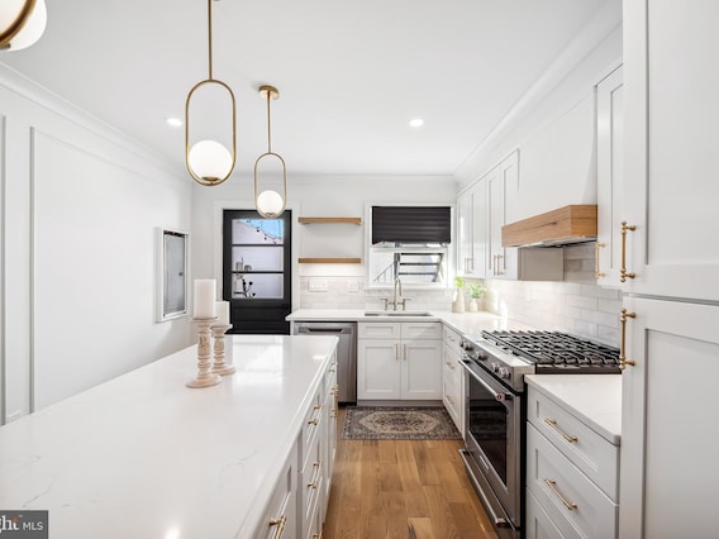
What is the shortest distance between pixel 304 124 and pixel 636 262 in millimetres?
2528

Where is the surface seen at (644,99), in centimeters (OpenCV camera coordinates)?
(76, -45, 95)

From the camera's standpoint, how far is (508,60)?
198 cm

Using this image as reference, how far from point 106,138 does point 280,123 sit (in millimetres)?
1491

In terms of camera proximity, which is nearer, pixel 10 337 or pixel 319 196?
pixel 10 337

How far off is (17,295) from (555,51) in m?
3.47

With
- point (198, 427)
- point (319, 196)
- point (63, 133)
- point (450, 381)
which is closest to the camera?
point (198, 427)

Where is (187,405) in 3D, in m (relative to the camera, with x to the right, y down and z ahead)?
(-0.58, 0.46, 1.24)

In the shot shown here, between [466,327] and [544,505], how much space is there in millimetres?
1655

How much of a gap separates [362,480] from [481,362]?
1.16m

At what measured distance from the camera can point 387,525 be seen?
2001mm

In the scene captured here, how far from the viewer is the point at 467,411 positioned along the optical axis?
2529 millimetres

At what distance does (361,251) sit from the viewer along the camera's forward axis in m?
4.47

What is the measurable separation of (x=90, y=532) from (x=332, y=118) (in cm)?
269

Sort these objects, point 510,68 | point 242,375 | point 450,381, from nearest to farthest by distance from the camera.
point 242,375
point 510,68
point 450,381

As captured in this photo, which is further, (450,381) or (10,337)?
(450,381)

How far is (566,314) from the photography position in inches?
99.0

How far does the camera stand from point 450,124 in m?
2.86

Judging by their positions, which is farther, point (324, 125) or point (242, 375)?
point (324, 125)

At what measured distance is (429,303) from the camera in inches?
175

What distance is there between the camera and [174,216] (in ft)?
13.6

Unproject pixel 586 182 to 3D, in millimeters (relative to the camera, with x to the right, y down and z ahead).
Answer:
(1104, -420, 1732)

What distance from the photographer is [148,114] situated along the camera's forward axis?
2.78 m
